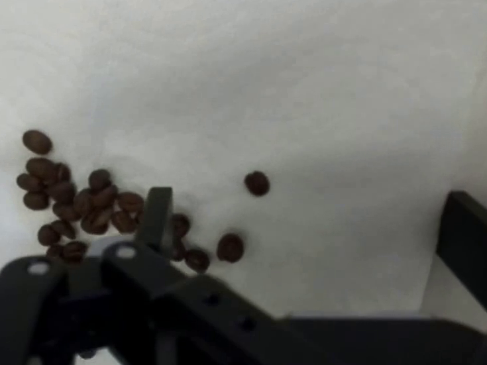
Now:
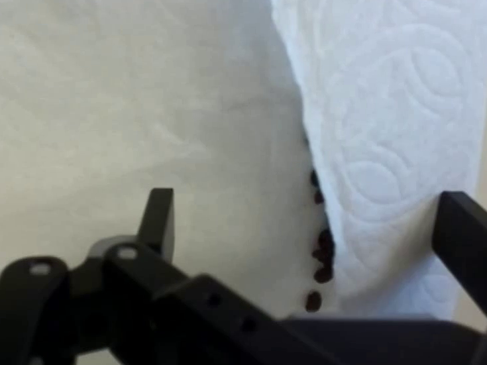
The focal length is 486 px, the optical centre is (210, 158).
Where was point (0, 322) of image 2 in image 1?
on the gripper
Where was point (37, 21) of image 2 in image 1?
out of view
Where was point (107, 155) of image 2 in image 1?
out of view
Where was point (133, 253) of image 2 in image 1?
on the gripper
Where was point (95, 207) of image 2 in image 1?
out of view
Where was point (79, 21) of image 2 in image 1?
out of view
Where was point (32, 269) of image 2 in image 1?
on the gripper
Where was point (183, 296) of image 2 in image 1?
on the gripper
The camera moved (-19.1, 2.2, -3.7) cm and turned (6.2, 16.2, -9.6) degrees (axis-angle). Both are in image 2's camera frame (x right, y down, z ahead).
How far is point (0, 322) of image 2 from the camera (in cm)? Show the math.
Same point in image 1: it moves with the camera, so can't triangulate
Depth: about 9.1 cm
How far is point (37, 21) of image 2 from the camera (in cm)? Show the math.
Same point in image 1: out of view, so can't triangulate
Depth: about 17.7 cm
